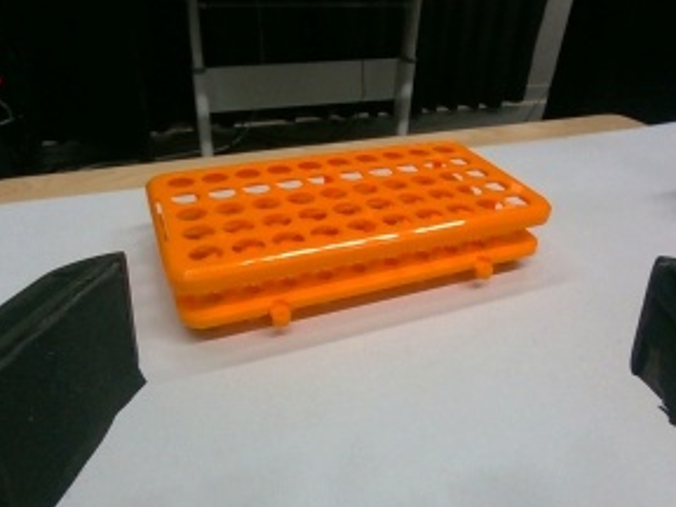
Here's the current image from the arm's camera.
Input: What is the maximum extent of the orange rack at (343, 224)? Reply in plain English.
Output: The object referred to as the orange rack at (343, 224) is roughly 24.1 cm long.
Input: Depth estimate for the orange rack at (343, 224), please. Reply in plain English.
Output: From the viewpoint of this photo, the orange rack at (343, 224) is 30.3 cm away.
